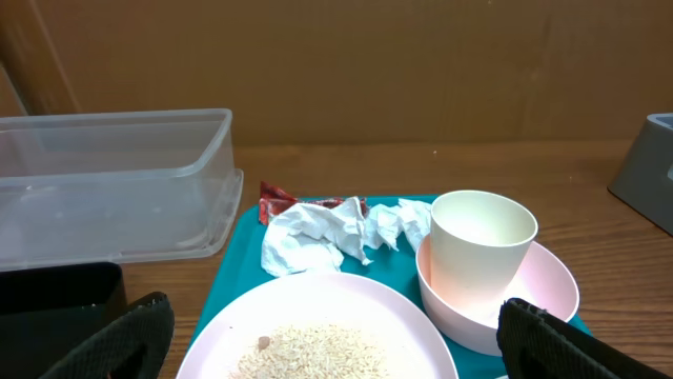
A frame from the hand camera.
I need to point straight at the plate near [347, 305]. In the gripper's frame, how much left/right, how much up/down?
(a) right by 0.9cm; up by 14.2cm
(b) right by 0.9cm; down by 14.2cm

(b) right by 0.9cm; down by 14.2cm

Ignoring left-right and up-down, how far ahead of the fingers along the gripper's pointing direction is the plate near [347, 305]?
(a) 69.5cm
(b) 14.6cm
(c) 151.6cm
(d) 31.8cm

(b) 14.6cm

